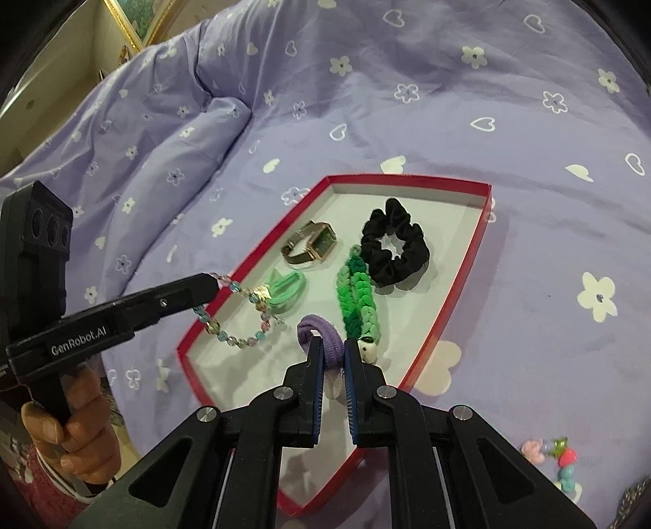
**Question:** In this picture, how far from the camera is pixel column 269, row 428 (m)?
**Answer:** 0.062 m from the camera.

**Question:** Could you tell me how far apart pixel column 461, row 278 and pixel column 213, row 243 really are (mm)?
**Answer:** ~359 mm

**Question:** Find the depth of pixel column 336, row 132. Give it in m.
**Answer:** Close to 0.386 m.

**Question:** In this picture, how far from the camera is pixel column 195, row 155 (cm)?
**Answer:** Estimated at 51.7 cm.

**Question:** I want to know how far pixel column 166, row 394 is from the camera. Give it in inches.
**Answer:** Roughly 8.7 in from the viewpoint.

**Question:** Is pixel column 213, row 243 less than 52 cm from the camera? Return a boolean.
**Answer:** True

